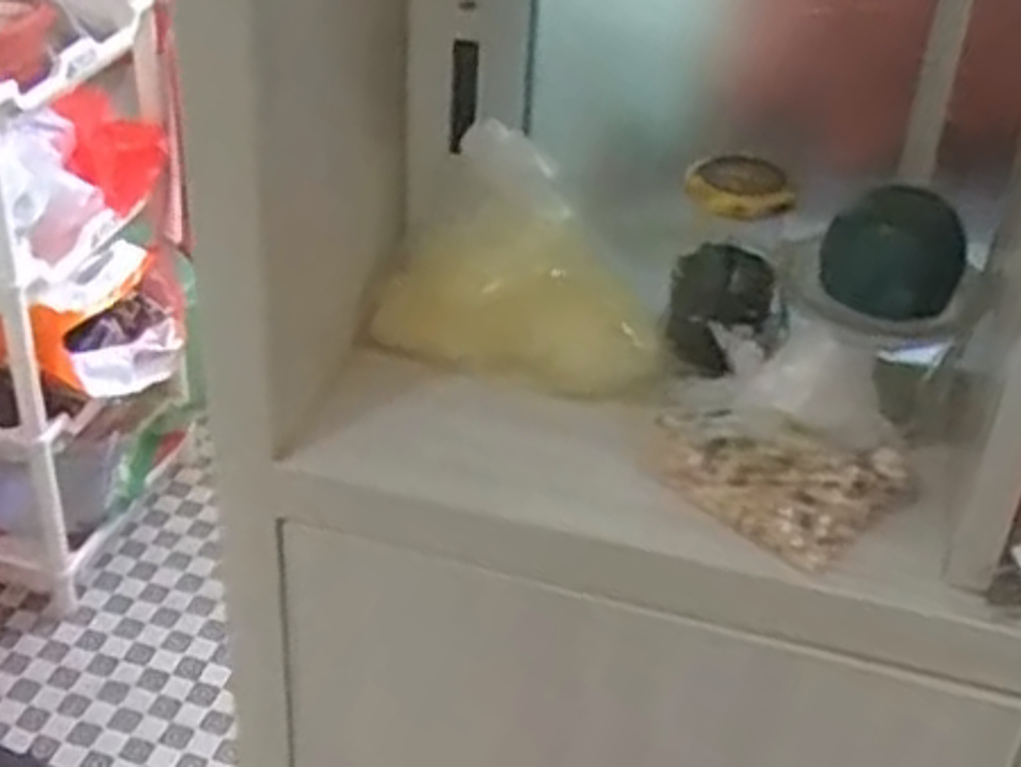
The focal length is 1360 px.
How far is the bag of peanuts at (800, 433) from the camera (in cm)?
66.5
